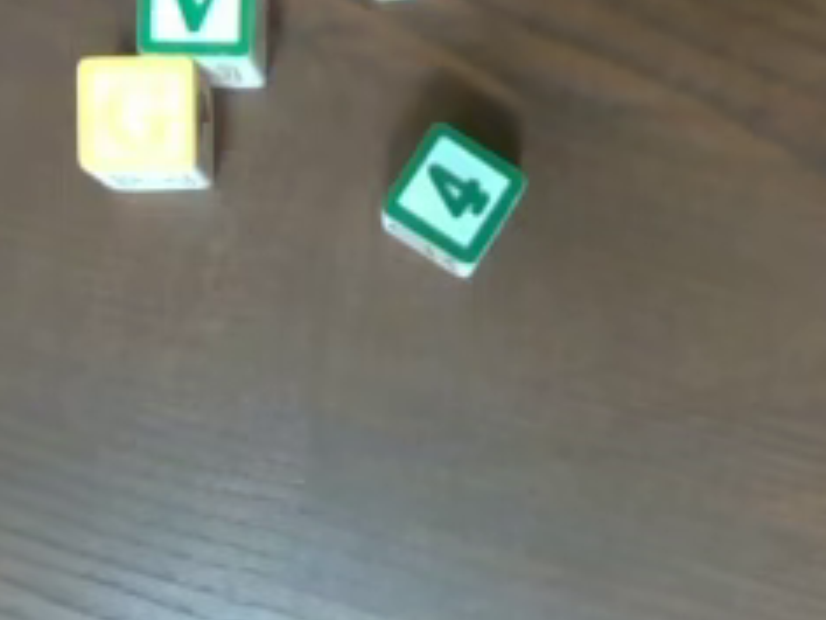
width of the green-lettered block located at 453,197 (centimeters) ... 3
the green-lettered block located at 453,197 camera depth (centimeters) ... 31
